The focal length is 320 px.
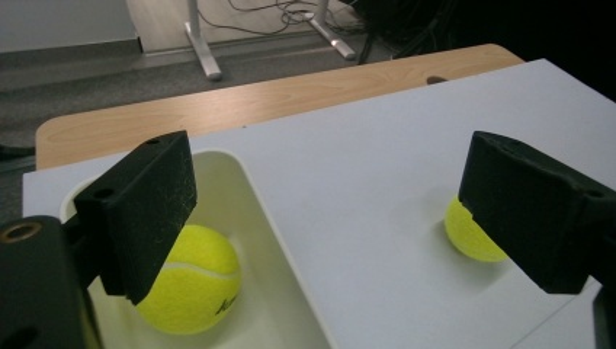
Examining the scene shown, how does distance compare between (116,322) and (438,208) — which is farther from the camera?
(438,208)

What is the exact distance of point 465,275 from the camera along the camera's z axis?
276 millimetres

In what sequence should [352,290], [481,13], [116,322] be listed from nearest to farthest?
[116,322] → [352,290] → [481,13]

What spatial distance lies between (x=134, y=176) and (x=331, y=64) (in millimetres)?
1855

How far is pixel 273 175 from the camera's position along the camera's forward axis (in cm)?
31.8

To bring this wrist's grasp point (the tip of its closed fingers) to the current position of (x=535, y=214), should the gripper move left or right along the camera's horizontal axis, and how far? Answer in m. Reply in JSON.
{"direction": "right", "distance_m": 0.047}

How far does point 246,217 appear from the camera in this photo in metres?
0.212

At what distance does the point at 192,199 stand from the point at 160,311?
12.1cm

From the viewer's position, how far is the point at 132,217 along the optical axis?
67mm

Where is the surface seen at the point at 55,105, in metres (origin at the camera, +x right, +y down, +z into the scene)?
(-1.033, -0.284, 1.281)

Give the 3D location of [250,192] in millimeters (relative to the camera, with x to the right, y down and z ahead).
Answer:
(-34, 11, 189)

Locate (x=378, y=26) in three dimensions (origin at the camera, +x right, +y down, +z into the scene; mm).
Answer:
(433, -908, 1930)

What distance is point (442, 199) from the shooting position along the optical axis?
0.329 meters

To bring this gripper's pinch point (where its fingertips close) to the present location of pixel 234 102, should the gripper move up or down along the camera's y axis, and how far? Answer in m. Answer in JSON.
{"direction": "up", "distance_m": 0.090}

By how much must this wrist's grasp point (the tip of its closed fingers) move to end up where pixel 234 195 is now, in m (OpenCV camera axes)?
(-0.054, 0.019, 0.105)

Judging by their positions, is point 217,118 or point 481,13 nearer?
point 217,118

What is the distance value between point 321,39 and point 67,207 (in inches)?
79.80

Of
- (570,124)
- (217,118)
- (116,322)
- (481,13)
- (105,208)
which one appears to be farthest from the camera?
(481,13)

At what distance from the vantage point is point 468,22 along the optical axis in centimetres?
145.8

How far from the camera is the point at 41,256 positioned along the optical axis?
0.053 meters

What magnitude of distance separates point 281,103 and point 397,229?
0.754 ft

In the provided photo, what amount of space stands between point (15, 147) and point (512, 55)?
4.918 ft

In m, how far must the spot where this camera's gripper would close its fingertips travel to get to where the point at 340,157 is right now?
0.243

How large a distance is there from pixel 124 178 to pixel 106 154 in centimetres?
31.6

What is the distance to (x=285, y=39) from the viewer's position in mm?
1912

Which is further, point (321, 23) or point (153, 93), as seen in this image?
point (321, 23)

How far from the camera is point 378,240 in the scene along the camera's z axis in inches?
11.25
